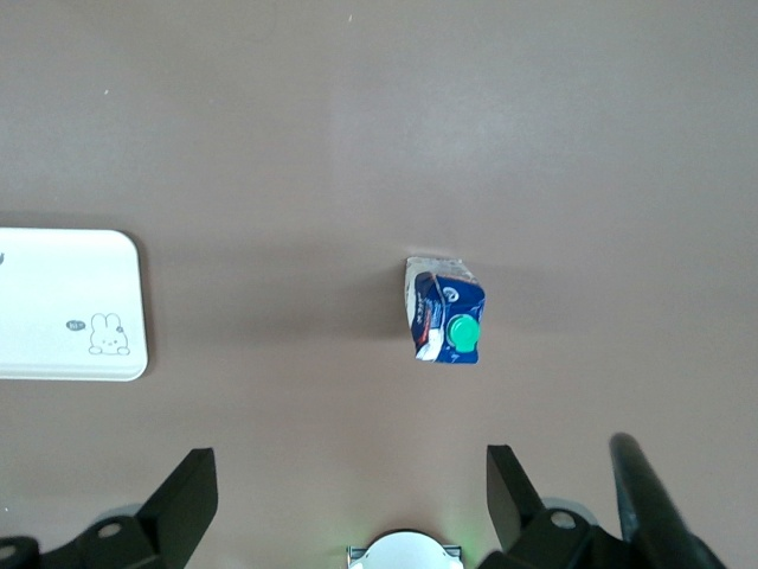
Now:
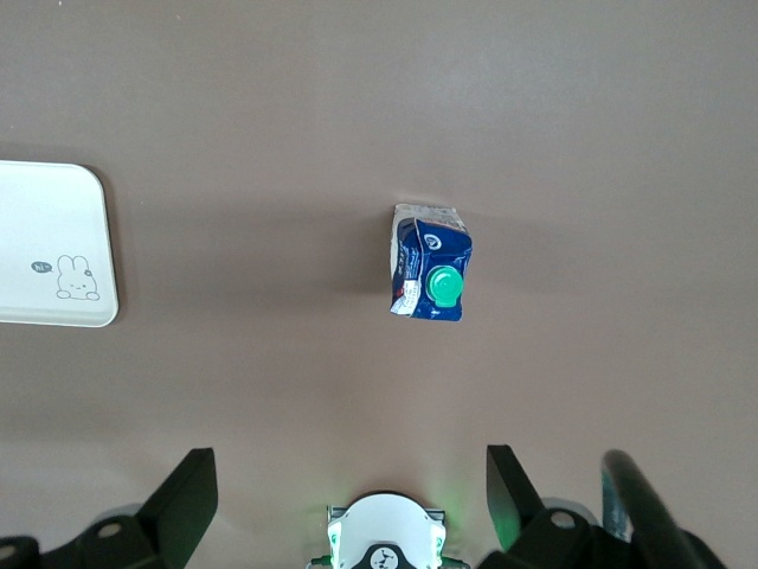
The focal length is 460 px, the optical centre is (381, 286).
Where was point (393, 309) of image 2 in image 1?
[419, 356]
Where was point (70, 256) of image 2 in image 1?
[103, 314]
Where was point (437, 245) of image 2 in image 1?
[455, 297]
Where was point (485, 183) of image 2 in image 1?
[487, 236]
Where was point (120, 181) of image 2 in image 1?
[153, 244]
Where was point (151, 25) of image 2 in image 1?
[186, 107]
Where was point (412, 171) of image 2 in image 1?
[422, 227]
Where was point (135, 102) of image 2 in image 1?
[170, 174]
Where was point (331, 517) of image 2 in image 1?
[350, 558]
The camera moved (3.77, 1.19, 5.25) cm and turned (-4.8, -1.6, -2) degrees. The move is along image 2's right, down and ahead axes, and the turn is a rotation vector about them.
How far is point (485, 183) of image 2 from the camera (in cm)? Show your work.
Same point in image 1: (487, 236)
Lens distortion: small
With the camera's turn undone = (487, 236) rotated by (4.8, 1.6, 2) degrees = (504, 200)
Parallax in x = 504 - 485 = 19 px
Pixels from centre = 504 - 381 = 123 px
Depth = (focal length * move right - pixels from centre * move ahead) / parallax = (460 * 3.77 - 123 * 5.25) / 19 = (1734.2 - 645.75) / 19 = 1088.45 / 19 = 57.3 cm
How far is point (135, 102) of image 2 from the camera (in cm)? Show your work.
Same point in image 1: (170, 174)
Lens distortion: small
With the camera's turn undone = (170, 174) rotated by (4.8, 1.6, 2) degrees = (185, 127)
Parallax in x = 185 - 135 = 50 px
Pixels from centre = 185 - 381 = -196 px
Depth = (focal length * move right - pixels from centre * move ahead) / parallax = (460 * 3.77 - (-196) * 5.25) / 50 = (1734.2 - (-1029)) / 50 = 2763.2 / 50 = 55.3 cm
